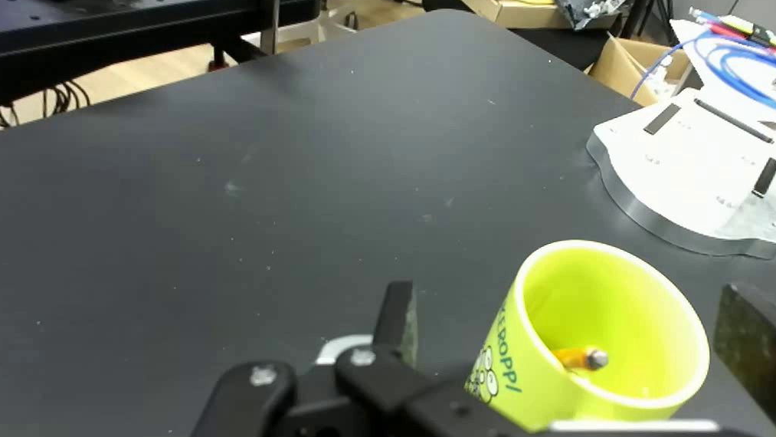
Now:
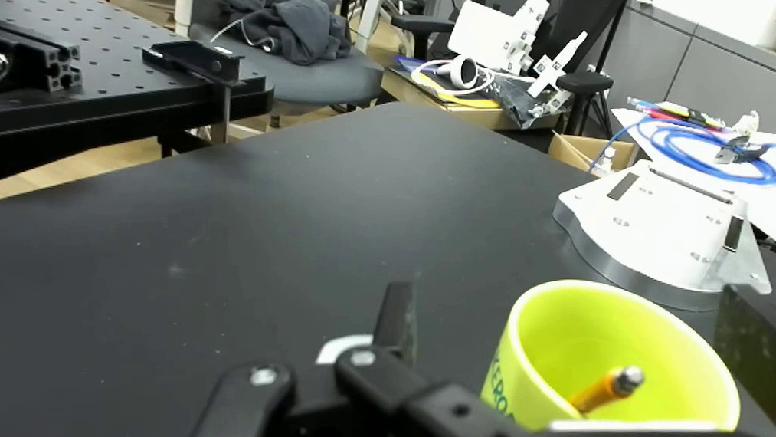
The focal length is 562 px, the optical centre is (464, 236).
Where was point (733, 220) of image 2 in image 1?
[769, 162]
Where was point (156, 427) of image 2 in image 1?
[218, 332]
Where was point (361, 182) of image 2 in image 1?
[402, 103]
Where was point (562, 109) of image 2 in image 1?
[621, 9]
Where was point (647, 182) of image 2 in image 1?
[688, 115]
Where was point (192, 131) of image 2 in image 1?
[246, 37]
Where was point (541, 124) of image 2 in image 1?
[597, 25]
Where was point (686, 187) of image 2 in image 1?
[729, 122]
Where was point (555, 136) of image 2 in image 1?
[610, 39]
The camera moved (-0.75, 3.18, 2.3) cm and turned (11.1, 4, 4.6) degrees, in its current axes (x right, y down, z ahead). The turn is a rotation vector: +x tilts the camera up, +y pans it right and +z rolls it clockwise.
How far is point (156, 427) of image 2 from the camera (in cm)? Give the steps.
In image 1: (218, 332)
Lens distortion: small
With the camera's turn undone = (218, 332) rotated by (-11.1, -4, -4.6) degrees = (167, 479)
Parallax in y = 479 - 427 = 52 px
Pixels from centre = 479 - 236 = 243 px
Depth = (focal length * move down - pixels from centre * move ahead) / parallax = (562 * 3.18 - 243 * 2.3) / 52 = (1787.16 - 558.9) / 52 = 1228.26 / 52 = 23.6 cm
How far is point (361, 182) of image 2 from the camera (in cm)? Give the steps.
In image 1: (402, 103)
Lens distortion: small
With the camera's turn undone = (402, 103) rotated by (-11.1, -4, -4.6) degrees = (358, 220)
Parallax in y = 220 - 182 = 38 px
Pixels from centre = 220 - 236 = -16 px
Depth = (focal length * move down - pixels from centre * move ahead) / parallax = (562 * 3.18 - (-16) * 2.3) / 38 = (1787.16 - (-36.8)) / 38 = 1823.96 / 38 = 48.0 cm
